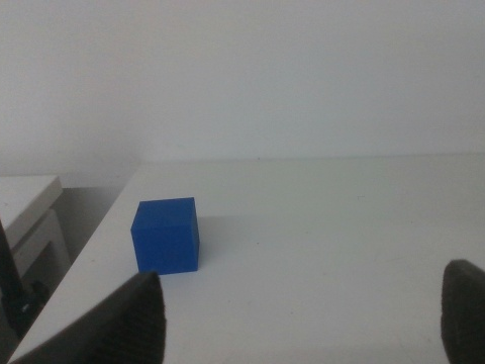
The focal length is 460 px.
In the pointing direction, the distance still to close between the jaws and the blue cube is 256 millimetres.
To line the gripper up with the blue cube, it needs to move 114 millimetres to the left.
